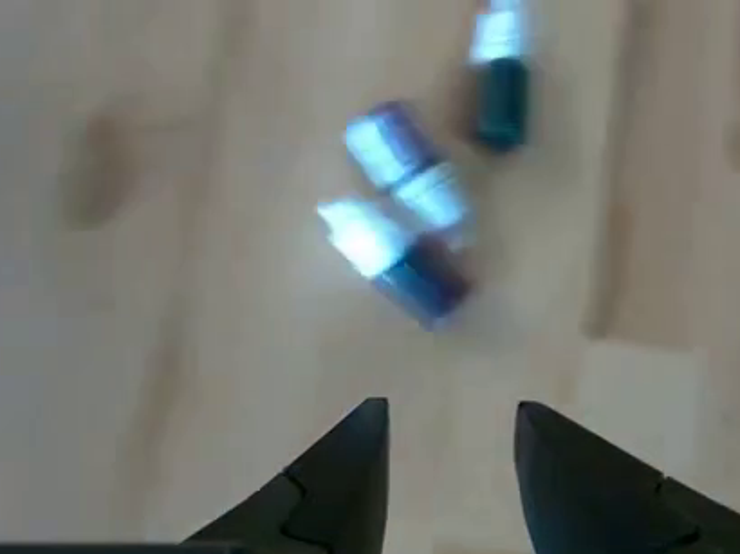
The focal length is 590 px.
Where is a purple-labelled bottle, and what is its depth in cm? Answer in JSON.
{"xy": [407, 168], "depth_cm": 17.0}
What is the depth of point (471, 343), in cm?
18.4
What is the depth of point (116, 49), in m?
0.177
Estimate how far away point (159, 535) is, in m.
0.165
